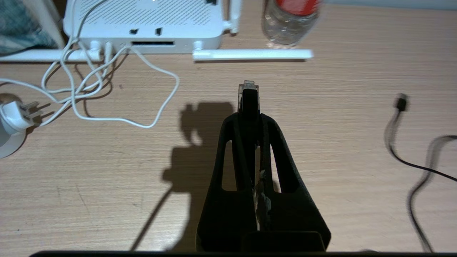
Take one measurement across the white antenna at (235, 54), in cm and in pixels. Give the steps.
True size ≈ 17.5 cm
Edges: (192, 55), (312, 53)
Size in the image = sqrt((312 - 192)^2 + (55 - 53)^2) = 120 px
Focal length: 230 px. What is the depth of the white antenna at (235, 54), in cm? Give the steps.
Distance from the camera = focal length * true size / size in the image = 230 * 17.5 / 120 = 33.5 cm
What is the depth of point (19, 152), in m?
0.284
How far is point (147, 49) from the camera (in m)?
0.321
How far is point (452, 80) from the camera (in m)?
0.364
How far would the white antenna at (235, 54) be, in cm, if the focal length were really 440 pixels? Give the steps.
Distance from the camera = focal length * true size / size in the image = 440 * 17.5 / 120 = 64.2 cm
